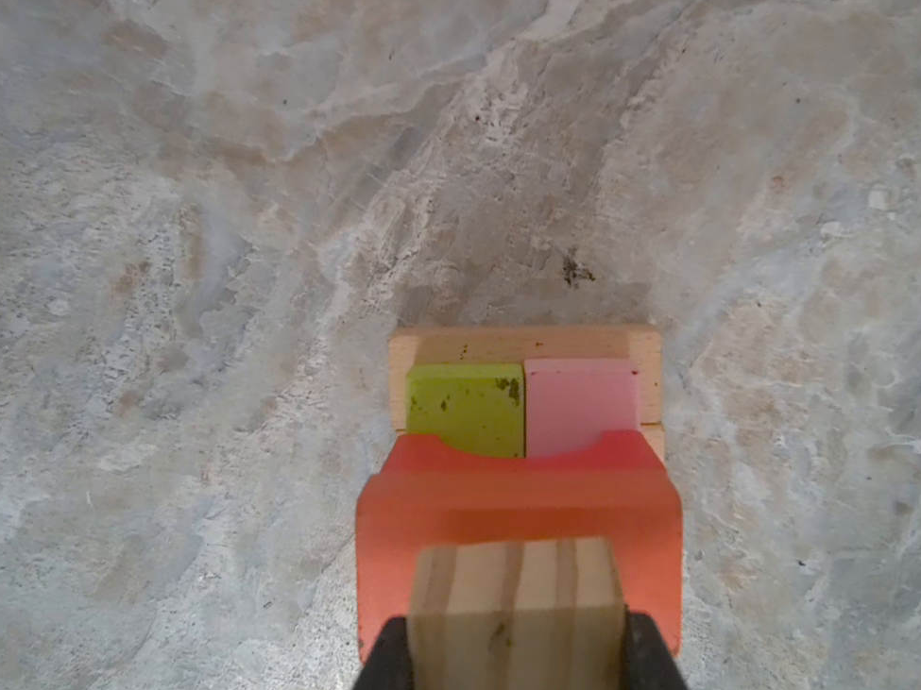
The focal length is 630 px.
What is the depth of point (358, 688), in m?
0.078
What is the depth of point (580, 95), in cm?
18.3
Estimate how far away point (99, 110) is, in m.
0.179
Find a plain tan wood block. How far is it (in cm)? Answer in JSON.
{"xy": [418, 344], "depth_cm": 17.4}
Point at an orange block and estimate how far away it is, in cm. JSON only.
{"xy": [444, 496], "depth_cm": 11.9}
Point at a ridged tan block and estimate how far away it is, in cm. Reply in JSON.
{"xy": [513, 607], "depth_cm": 8.5}
